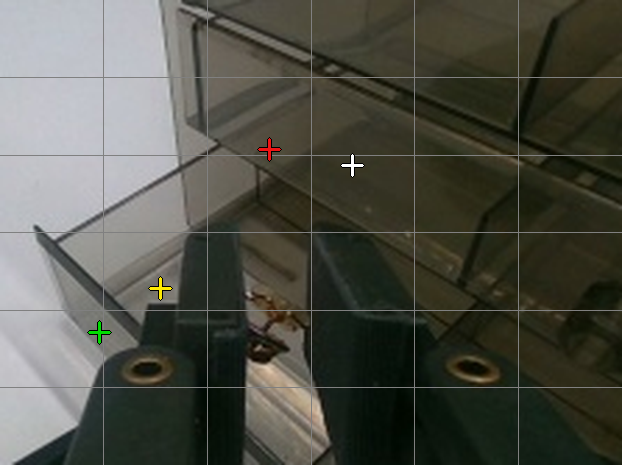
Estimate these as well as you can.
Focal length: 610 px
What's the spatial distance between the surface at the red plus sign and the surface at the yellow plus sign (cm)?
5.3
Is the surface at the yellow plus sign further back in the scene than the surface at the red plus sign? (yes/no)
Yes.
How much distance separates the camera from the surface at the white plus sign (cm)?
12.0
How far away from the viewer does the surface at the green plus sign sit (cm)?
13.4
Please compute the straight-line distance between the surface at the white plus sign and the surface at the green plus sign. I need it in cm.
6.8
